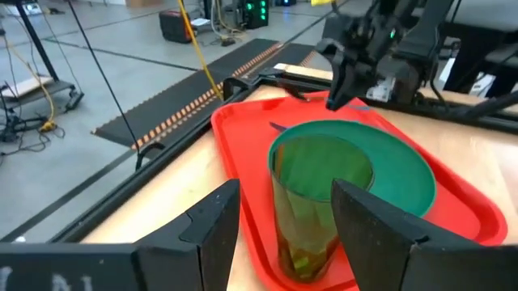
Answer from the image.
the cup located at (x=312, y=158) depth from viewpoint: 27 cm
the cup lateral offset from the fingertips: Right 4 cm
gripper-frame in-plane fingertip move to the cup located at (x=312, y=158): Right 4 cm, then down 5 cm
